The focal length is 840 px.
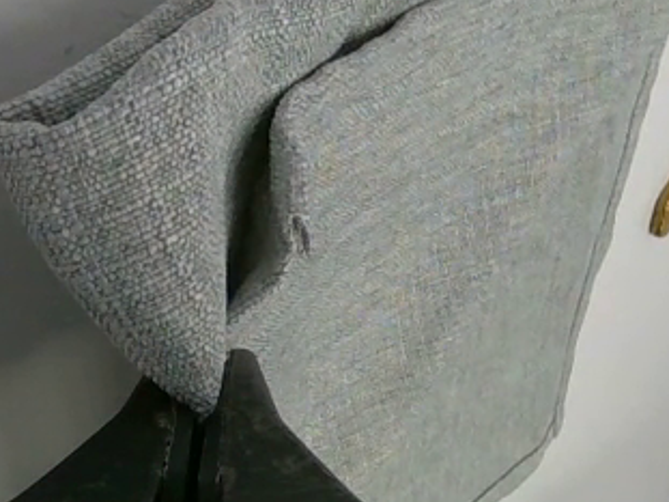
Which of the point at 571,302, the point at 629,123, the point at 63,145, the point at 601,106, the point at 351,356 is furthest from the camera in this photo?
the point at 571,302

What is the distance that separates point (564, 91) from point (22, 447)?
0.588 ft

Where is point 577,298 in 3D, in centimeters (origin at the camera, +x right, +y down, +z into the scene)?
(9.4, 1.9, 33.9)

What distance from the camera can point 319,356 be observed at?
214mm

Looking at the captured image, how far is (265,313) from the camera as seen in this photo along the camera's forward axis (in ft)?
0.605

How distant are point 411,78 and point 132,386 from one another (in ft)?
0.294

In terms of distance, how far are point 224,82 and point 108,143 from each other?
27 millimetres

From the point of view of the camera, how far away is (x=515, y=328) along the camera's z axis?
30.3cm

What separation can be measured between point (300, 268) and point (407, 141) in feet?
0.132

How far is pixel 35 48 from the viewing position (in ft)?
0.406

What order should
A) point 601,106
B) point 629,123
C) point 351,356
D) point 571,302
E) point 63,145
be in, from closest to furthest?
point 63,145, point 351,356, point 601,106, point 629,123, point 571,302

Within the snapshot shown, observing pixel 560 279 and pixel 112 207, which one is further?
pixel 560 279

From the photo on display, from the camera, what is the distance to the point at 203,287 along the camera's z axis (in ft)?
0.402

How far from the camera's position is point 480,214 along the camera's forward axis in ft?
0.809

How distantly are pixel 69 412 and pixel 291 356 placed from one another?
6.0 centimetres

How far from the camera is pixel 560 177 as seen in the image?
277 millimetres

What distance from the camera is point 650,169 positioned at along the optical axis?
1.127ft

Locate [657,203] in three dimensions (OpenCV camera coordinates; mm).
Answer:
(134, -20, 367)

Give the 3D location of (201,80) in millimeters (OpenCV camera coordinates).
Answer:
(-20, -25, 125)

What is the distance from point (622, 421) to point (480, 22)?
1.136ft

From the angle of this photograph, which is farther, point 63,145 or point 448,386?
point 448,386

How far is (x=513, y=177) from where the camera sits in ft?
0.827
